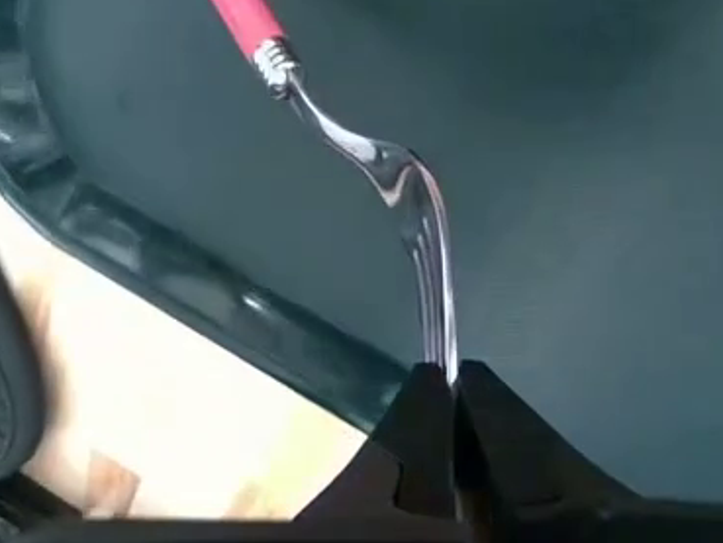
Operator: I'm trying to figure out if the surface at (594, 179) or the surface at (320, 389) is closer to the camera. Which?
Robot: the surface at (594, 179)
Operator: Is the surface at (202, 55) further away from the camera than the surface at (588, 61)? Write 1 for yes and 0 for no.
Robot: 1
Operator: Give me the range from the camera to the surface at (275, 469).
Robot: 27.9 centimeters
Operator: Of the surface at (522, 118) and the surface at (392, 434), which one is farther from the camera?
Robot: the surface at (522, 118)
